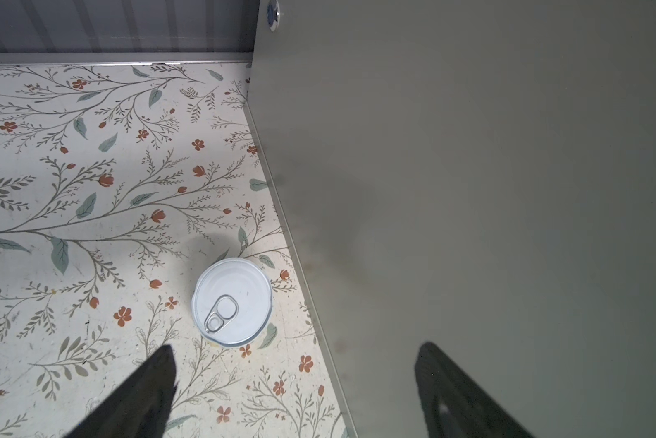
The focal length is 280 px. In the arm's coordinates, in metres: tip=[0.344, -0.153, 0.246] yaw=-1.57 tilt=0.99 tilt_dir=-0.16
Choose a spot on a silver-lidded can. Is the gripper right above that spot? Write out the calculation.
Silver-lidded can: pixel (233, 295)
Spot straight below the gripper: (240, 364)
Gap right in the image ≈ -0.015 m
Gap up in the image ≈ 0.053 m
Image right, in the arm's axes = (cos(yaw), sin(yaw)) = (cos(-1.57), sin(-1.57)) = (0.001, -1.000)
Image up, in the arm's axes = (-sin(yaw), cos(yaw)) = (1.000, 0.001)
Move = gap right × image right + gap up × image up = -0.015 × (0.001, -1.000) + 0.053 × (1.000, 0.001) = (0.053, 0.015) m
New position = tip + move = (0.344, -0.153) + (0.053, 0.015) = (0.397, -0.138) m
Distance to move = √(0.053² + 0.015²) = 0.055 m
Lined up (within 0.02 m)? 0.055 ≥ 0.02, so no
